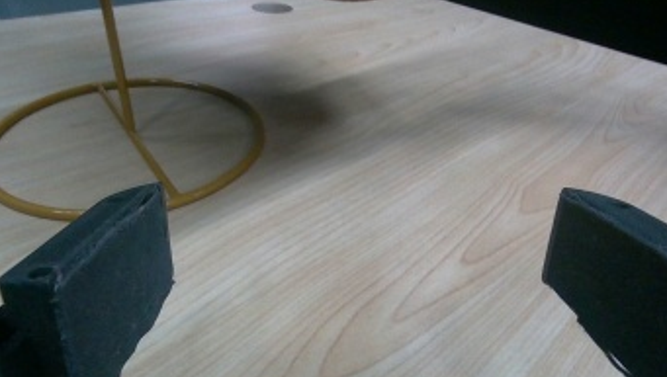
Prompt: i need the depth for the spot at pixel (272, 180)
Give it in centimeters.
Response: about 23.7 centimeters

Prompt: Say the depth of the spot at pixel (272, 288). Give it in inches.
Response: about 7.0 inches

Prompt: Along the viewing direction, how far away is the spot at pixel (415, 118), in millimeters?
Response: about 315 millimeters

